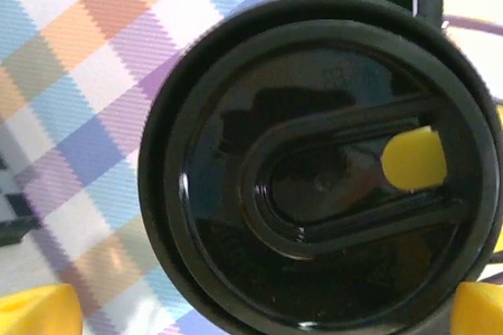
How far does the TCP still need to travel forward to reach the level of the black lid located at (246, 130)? 20 mm
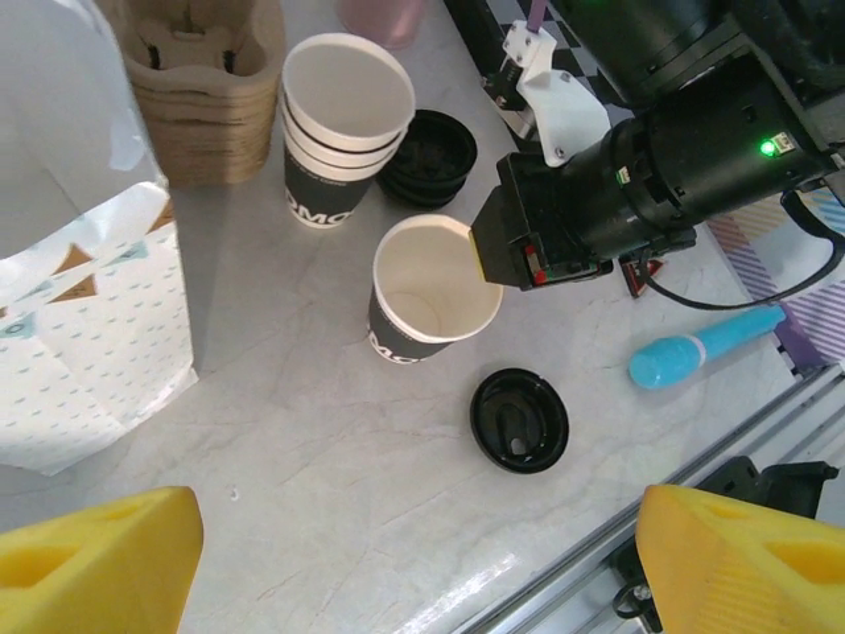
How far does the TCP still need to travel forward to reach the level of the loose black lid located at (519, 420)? 301 mm
